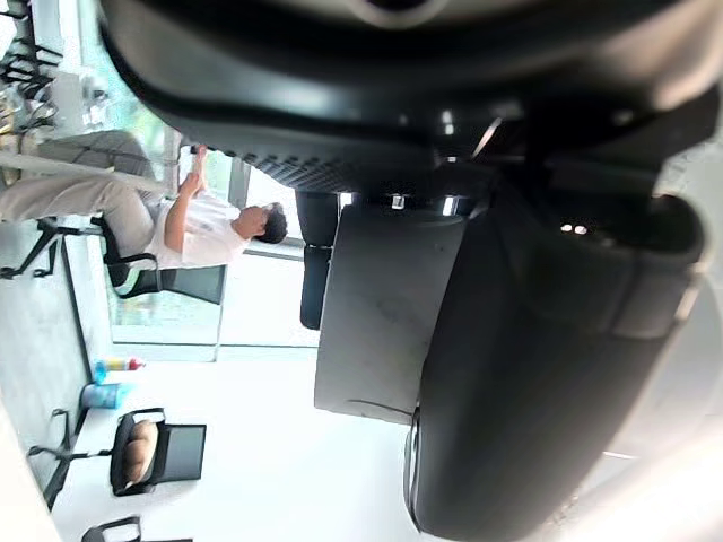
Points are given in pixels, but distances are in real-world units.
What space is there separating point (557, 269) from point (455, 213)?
3.7 centimetres

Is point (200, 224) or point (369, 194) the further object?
point (200, 224)

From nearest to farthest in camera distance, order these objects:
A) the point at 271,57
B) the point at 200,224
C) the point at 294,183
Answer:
1. the point at 271,57
2. the point at 294,183
3. the point at 200,224

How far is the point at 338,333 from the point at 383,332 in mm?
12

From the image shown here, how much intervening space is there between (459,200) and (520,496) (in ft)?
0.19

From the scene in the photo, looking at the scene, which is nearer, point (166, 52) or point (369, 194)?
point (166, 52)

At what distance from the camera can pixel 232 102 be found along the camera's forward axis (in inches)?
1.91

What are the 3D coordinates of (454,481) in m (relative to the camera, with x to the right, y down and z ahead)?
(0.014, 0.035, 0.060)

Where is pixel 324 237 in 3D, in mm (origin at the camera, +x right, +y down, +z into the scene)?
(-17, -17, 115)

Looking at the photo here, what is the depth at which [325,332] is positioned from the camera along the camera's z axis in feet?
0.28

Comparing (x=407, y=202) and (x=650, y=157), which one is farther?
(x=407, y=202)

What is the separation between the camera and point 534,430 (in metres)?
0.05

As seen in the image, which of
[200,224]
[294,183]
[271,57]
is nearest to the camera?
[271,57]

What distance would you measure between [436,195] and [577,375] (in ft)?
0.15

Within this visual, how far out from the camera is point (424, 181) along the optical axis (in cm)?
6.4

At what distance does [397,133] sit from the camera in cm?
4.9

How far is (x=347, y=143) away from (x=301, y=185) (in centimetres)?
2.8

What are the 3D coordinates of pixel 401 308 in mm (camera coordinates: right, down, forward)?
(6, 5, 81)

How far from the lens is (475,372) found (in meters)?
0.05

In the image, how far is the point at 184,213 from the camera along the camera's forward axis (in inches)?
53.52

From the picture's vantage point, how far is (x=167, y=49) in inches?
1.75

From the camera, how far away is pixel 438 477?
63 mm
